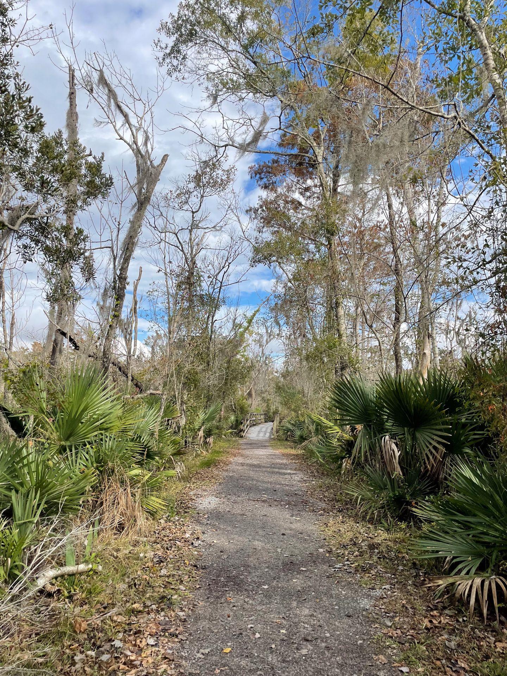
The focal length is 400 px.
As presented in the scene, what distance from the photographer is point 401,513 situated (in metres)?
5.65

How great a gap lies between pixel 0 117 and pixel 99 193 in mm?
2703

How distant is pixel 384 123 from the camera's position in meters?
11.5

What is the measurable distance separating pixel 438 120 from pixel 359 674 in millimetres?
10356

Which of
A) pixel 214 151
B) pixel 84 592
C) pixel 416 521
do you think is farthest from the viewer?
pixel 214 151

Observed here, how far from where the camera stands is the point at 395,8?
17.6ft

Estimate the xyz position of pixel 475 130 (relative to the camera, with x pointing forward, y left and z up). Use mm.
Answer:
(5891, -3268, 3065)

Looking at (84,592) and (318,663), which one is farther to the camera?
(84,592)

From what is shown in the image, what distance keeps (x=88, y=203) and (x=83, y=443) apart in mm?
4354

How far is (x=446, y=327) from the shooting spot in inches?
581

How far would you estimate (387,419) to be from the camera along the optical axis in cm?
618

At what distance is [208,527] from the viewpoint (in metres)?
5.91

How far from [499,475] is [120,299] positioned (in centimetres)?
758

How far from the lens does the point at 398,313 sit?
13.2 m

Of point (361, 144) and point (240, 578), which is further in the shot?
point (361, 144)

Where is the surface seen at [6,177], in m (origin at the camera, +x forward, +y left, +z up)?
(5.38, 3.32, 2.16)

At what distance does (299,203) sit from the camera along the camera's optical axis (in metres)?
17.8

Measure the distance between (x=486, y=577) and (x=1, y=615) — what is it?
3.58m

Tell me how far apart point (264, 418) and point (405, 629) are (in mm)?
40740

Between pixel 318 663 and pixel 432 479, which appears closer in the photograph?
pixel 318 663

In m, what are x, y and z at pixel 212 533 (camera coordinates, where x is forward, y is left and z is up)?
(5.70, 0.58, -2.78)

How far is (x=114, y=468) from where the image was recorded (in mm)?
5168

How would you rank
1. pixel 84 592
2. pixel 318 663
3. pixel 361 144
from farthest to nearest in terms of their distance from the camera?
pixel 361 144 > pixel 84 592 > pixel 318 663
